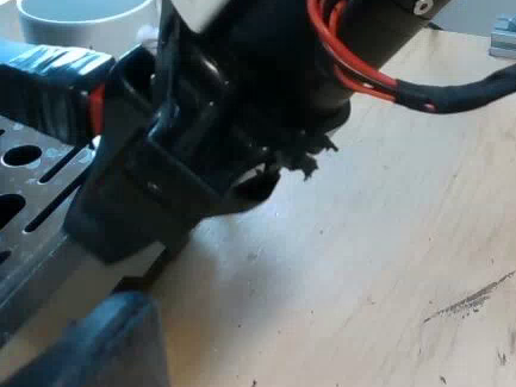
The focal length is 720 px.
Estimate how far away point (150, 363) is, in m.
0.115
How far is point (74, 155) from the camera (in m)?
0.373
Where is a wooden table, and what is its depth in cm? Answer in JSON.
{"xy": [429, 225], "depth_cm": 41.8}
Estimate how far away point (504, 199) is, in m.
0.439
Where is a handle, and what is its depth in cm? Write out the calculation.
Position in the image: (24, 76)
Edge pixels: (24, 125), (35, 44)
Size in the image = √((35 − 24)² + (125 − 44)²) = 82 px
Physical size ≈ 2.8 cm
Depth = focal length × physical size ÷ size in the image = 720 × 2.8 ÷ 82 = 24.6 cm
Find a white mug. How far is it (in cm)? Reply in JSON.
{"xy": [84, 5], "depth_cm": 47.4}
